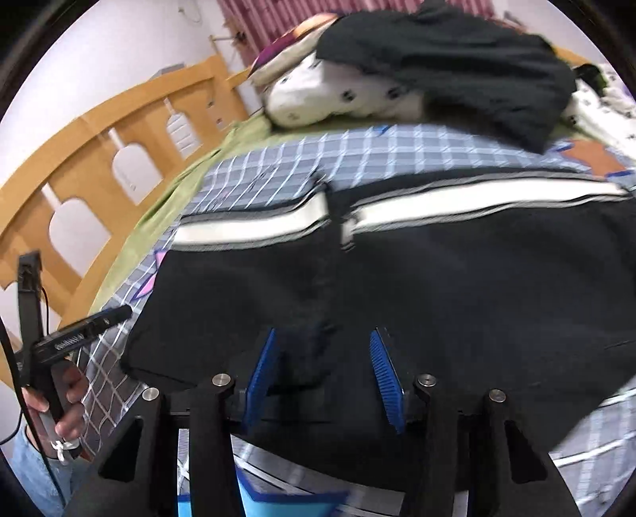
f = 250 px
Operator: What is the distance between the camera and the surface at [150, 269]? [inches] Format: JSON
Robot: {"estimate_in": 13.8}
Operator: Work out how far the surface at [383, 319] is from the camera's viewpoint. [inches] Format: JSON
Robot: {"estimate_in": 6.4}
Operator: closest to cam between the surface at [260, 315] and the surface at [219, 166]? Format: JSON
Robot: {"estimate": "surface at [260, 315]"}
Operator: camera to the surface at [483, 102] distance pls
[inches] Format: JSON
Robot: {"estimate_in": 9.5}
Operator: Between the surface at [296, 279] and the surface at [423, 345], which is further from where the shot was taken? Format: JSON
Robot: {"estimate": "surface at [296, 279]"}
